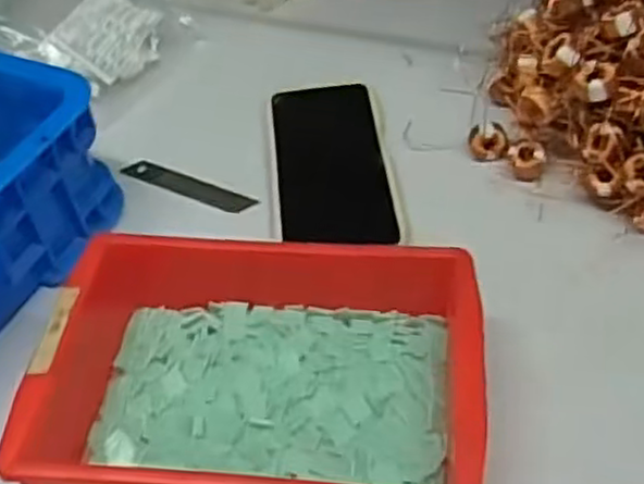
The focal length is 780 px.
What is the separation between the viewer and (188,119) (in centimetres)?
58.8

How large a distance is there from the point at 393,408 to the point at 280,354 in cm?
6.6

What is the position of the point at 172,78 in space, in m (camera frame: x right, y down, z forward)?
(-0.117, -0.128, 0.599)

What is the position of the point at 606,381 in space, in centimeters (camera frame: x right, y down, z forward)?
(14.7, 7.1, 41.0)

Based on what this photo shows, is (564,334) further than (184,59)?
No

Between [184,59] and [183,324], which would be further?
[184,59]

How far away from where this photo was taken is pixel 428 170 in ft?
1.72

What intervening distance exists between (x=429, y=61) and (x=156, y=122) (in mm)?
214

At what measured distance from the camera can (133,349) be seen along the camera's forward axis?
42.6 centimetres

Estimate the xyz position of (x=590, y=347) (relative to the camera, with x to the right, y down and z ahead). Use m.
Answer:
(0.144, 0.056, 0.423)

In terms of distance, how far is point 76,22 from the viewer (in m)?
0.57

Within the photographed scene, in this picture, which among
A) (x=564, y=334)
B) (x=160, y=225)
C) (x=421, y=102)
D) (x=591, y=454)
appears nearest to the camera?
(x=591, y=454)

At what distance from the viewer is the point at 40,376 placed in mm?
355

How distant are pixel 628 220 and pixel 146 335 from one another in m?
0.29

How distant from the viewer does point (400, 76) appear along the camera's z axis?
0.59m

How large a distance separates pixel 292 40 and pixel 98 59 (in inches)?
6.08

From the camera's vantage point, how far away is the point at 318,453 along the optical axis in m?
0.38

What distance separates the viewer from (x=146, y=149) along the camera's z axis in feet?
1.87

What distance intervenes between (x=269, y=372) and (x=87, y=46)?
11.86 inches

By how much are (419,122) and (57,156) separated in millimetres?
249

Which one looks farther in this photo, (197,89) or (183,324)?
(197,89)

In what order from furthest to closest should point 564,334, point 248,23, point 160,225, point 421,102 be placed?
point 248,23, point 421,102, point 160,225, point 564,334

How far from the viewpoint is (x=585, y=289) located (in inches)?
17.61
